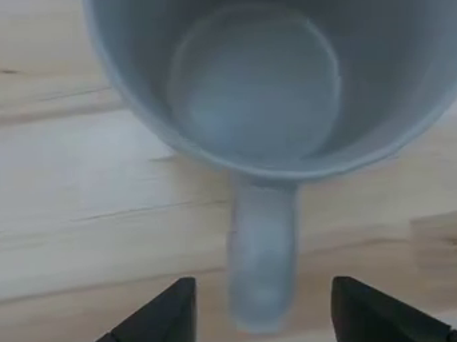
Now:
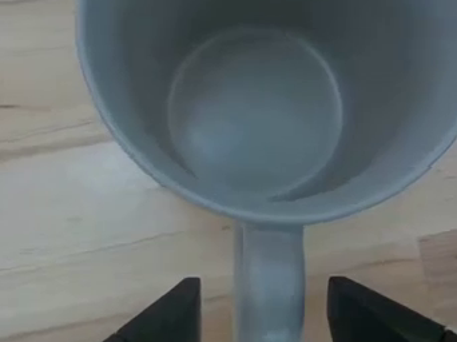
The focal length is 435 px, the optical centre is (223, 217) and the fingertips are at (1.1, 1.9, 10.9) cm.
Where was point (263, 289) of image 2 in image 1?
[255, 246]
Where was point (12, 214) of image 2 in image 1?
[12, 179]
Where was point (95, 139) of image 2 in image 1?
[98, 108]
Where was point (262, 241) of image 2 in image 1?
[257, 197]
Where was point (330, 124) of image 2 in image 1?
[329, 98]
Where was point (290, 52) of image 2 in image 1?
[291, 29]
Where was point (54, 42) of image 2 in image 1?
[61, 8]
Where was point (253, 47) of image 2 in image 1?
[257, 23]
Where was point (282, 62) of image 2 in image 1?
[285, 39]
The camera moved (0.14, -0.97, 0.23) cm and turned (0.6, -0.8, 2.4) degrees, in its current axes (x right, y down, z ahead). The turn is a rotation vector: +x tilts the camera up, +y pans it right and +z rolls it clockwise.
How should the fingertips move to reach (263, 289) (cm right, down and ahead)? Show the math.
Same point in image 1: (255, 246)
Lens distortion: small
Corrected for the turn = (255, 246) rotated by (-0.6, 0.8, -2.4) degrees = (262, 249)
Shift in y = 249 - 289 = -40 px
Pixels from centre = 249 - 217 = 32 px
Depth = (focal length * move down - pixels from centre * move ahead) / shift = (435 * (-0.97) - 32 * 0.23) / (-40) = (-421.95 - 7.36) / (-40) = -429.31 / (-40) = 10.7 cm
Right of the camera = (x - centre x) * depth / focal length = (263 - 223) * 10.7 / 435 = 1.0 cm
Down from the camera = (y - centre y) * depth / focal length = (289 - 217) * 10.7 / 435 = 1.8 cm
From the fingertips = (right, down, depth) - fingertips = (1.0, 1.8, 10.7) - (1.1, 1.9, 10.9) = (-0.1, -0.1, -0.2) cm
Is that point where the fingertips would close? yes
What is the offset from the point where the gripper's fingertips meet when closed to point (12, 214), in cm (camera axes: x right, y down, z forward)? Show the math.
Same point in image 1: (12, 179)
Lens distortion: small
Corrected for the turn = (12, 179) rotated by (-0.6, 0.8, -2.4) degrees = (18, 192)
Shift in y = 192 - 214 = -22 px
Pixels from centre = 192 - 217 = -25 px
Depth = (focal length * move down - pixels from centre * move ahead) / shift = (435 * (-0.97) - (-25) * 0.23) / (-22) = (-421.95 - (-5.75)) / (-22) = -416.2 / (-22) = 18.9 cm
Right of the camera = (x - centre x) * depth / focal length = (12 - 223) * 18.9 / 435 = -9.2 cm
Down from the camera = (y - centre y) * depth / focal length = (214 - 217) * 18.9 / 435 = -0.1 cm
From the fingertips = (right, down, depth) - fingertips = (-9.2, -0.1, 18.9) - (1.1, 1.9, 10.9) = (-10.3, -2.0, 8.0) cm
Is that point where the fingertips would close? no
